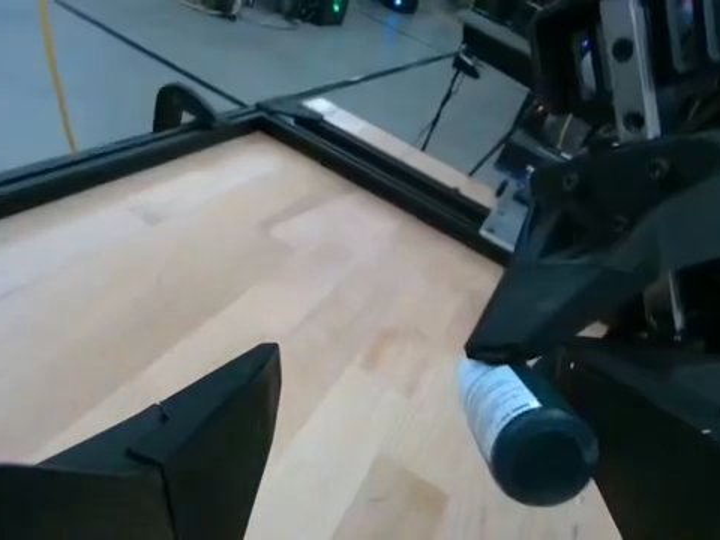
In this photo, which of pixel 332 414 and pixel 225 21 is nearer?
pixel 332 414

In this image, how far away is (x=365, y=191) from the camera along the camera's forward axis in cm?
53.8

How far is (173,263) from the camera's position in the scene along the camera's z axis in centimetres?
35.8

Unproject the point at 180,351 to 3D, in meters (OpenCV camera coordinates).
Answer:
(-0.110, 0.050, 0.301)

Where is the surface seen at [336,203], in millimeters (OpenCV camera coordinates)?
(-24, -68, 498)

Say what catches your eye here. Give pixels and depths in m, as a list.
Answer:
- small dark bottle (522, 432): 0.078 m

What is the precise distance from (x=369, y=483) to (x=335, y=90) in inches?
127.51

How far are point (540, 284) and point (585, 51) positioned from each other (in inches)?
3.50

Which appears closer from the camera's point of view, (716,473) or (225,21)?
(716,473)

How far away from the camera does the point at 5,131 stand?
5.881ft

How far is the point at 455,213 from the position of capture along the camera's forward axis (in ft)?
1.73

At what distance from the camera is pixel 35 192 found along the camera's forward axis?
13.86 inches

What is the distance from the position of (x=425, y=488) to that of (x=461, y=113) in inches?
146.89

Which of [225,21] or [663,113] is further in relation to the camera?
[225,21]

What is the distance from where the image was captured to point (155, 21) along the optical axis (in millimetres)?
3148

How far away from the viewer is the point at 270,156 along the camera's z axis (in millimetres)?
528

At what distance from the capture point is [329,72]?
3.46 meters

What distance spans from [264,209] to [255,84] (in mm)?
2689
